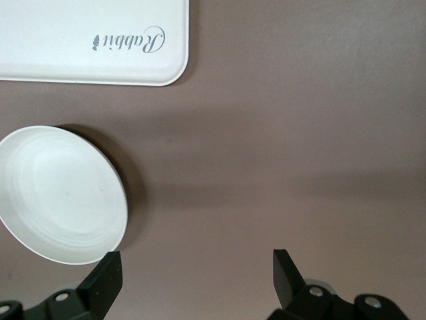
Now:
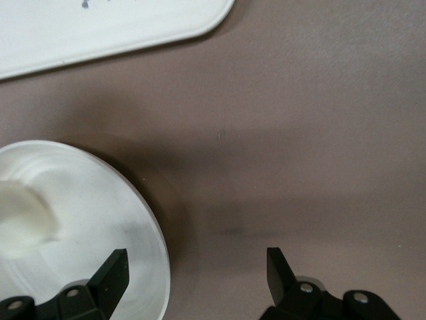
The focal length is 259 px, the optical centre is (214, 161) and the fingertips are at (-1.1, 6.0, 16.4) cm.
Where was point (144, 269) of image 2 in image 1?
[110, 214]
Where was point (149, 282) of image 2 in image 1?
[112, 222]
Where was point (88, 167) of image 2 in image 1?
[80, 147]
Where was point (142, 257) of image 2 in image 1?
[110, 207]
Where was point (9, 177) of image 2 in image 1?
[20, 148]
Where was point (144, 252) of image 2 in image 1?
[111, 204]
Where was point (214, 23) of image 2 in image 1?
[172, 81]
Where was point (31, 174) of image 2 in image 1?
[36, 147]
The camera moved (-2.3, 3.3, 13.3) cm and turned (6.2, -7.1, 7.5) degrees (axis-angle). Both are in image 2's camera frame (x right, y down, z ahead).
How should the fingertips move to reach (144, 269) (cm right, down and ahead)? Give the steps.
In image 1: (110, 214)
Lens distortion: small
With the camera's turn undone = (110, 214) rotated by (-6.2, 7.1, -7.5) degrees = (152, 252)
Parallax in y = 252 - 269 = -17 px
Pixels from centre = 252 - 161 = 91 px
Depth = (focal length * move down - pixels from centre * move ahead) / parallax = (259 * 3.3 - 91 * 13.3) / (-17) = (854.7 - 1210.3) / (-17) = -355.6 / (-17) = 20.9 cm
Right of the camera = (x - centre x) * depth / focal length = (144 - 214) * 20.9 / 259 = -5.6 cm
Down from the camera = (y - centre y) * depth / focal length = (269 - 161) * 20.9 / 259 = 8.7 cm
From the fingertips = (right, down, depth) - fingertips = (-5.6, 8.7, 20.9) - (-1.1, 6.0, 16.4) = (-4.5, 2.7, 4.5) cm
Is that point where the fingertips would close? no
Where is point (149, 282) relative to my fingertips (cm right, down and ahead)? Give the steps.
In image 1: (112, 222)
Lens distortion: small
With the camera's turn undone = (112, 222) rotated by (-6.2, 7.1, -7.5) degrees = (155, 260)
Parallax in y = 260 - 282 = -22 px
Pixels from centre = 260 - 161 = 99 px
Depth = (focal length * move down - pixels from centre * move ahead) / parallax = (259 * 3.3 - 99 * 13.3) / (-22) = (854.7 - 1316.7) / (-22) = -462 / (-22) = 21.0 cm
Right of the camera ≈ -5.4 cm
Down from the camera ≈ 10.0 cm
From the fingertips = (right, down, depth) - fingertips = (-5.4, 10.0, 21.0) - (-1.1, 6.0, 16.4) = (-4.3, 4.0, 4.6) cm
Is that point where the fingertips would close? no
